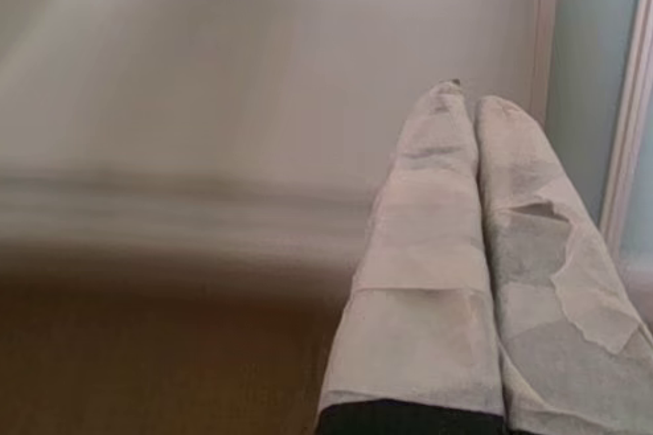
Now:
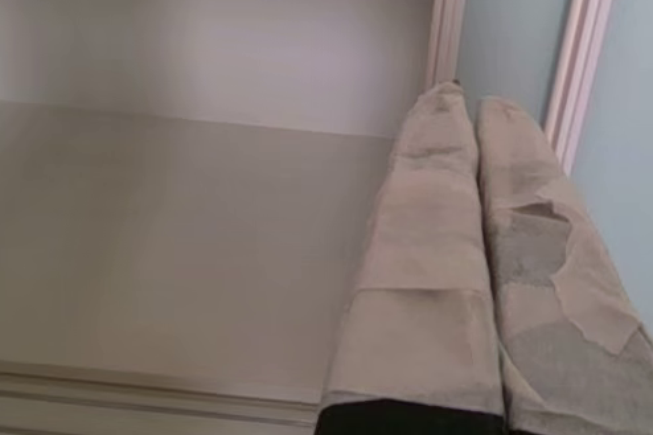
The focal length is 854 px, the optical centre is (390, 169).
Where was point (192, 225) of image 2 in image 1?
[332, 52]
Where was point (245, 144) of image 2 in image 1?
out of view
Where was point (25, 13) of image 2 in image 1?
out of view
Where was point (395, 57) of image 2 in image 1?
out of view
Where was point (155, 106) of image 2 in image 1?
out of view
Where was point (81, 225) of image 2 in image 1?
[236, 58]
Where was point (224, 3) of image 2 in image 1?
out of view
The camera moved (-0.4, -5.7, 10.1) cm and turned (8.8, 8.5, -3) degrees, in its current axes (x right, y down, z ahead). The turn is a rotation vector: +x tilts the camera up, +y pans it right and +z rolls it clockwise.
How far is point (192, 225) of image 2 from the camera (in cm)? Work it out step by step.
In image 1: (332, 52)
Lens distortion: small
Corrected for the turn = (332, 52) rotated by (-8.8, -8.5, 3) degrees = (206, 177)
Disparity in y = 177 - 225 = -48 px
Pixels from centre = 177 - 169 = 8 px
Depth = (focal length * move down - pixels from centre * move ahead) / disparity = (854 * (-5.7) - 8 * 10.1) / (-48) = (-4867.8 - 80.8) / (-48) = -4948.6 / (-48) = 103.1 cm
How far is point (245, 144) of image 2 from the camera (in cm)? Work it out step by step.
In image 1: out of view, so can't triangulate
Depth ~ 118.8 cm
